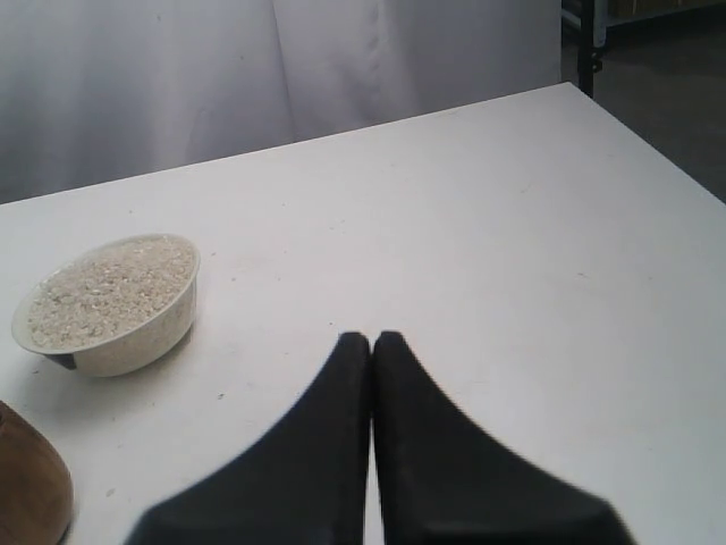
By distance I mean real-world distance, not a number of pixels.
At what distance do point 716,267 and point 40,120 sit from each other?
818mm

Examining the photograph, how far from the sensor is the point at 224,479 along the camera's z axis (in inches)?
2.55

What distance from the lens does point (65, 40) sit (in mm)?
741

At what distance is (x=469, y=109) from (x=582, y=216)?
10.33 inches

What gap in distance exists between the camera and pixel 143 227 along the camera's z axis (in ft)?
1.847

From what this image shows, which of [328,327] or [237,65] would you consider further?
[237,65]

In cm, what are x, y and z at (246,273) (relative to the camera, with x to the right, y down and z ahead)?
(-9.6, 2.0, 46.7)

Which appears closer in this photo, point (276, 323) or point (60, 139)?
point (276, 323)

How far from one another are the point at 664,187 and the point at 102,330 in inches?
17.52

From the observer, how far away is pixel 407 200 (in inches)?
20.49

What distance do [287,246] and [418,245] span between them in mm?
116

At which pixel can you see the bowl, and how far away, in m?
[126, 342], 0.354 m

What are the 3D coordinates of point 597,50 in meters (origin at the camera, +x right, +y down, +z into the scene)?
(0.400, -0.338, 0.958)

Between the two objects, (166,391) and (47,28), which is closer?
(166,391)

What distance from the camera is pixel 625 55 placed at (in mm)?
2771

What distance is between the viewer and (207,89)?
31.60 inches

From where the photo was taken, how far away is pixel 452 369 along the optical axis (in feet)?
1.133

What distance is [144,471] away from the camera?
0.323 metres

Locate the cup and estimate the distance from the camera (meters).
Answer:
[33, 492], 0.271 meters
